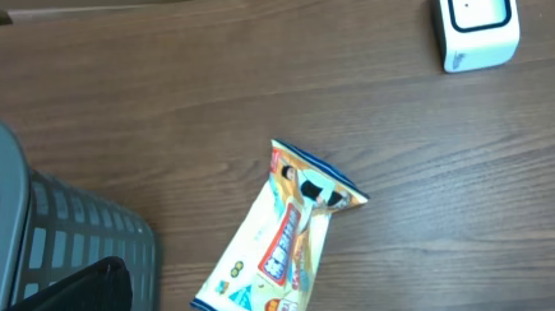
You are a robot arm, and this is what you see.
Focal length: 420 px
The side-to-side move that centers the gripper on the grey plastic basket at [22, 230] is 19.2 cm left.
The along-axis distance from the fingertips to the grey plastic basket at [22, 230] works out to 12.6 cm.
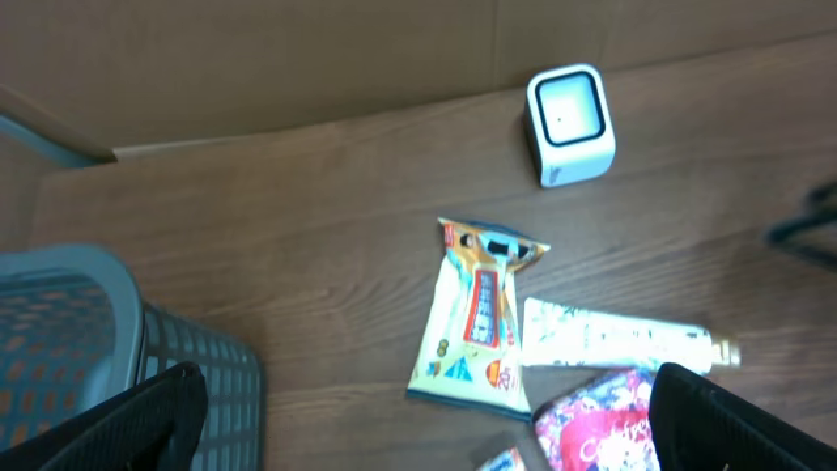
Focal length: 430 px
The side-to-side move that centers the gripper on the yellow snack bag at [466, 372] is 5.0 cm right.
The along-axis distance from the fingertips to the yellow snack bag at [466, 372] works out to 28.2 cm.
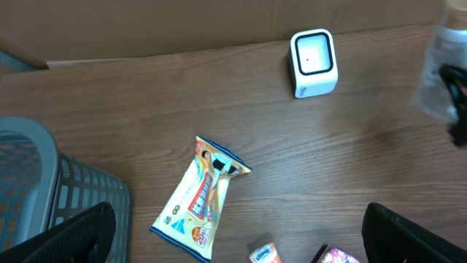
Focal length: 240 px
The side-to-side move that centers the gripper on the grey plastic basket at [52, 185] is 19.2 cm left.
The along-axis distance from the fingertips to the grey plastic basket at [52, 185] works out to 12.7 cm.
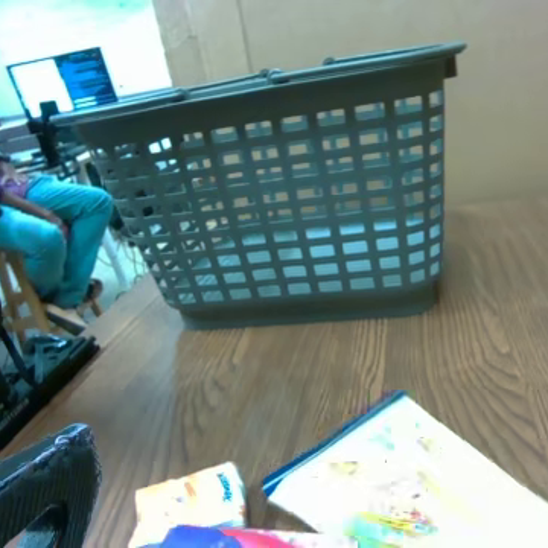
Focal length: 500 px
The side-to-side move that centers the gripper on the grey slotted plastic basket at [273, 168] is 6.8 cm left.
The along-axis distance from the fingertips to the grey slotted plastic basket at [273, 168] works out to 42.4 cm.
